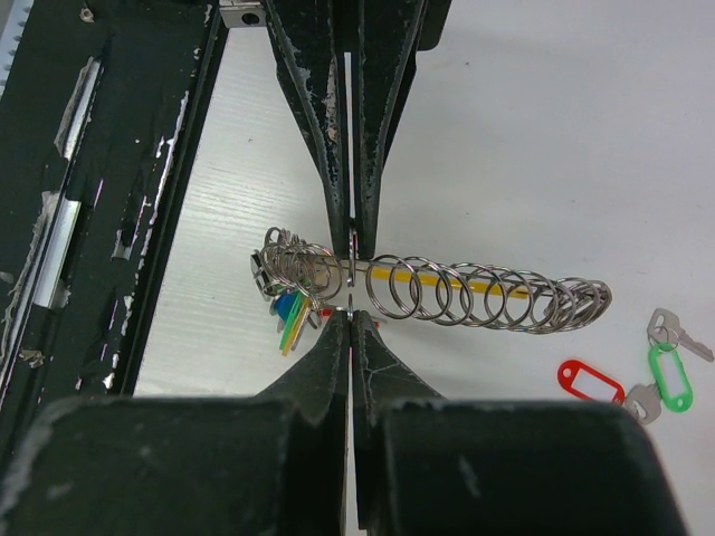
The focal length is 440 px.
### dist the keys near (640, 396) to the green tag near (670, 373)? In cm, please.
2.8cm.

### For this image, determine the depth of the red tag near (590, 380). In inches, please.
11.5in.

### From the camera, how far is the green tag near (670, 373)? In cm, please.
29.8cm.

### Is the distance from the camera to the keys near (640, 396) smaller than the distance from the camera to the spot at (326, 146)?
Nope.

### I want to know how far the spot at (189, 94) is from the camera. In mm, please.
296mm.

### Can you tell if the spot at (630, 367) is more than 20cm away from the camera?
Yep.

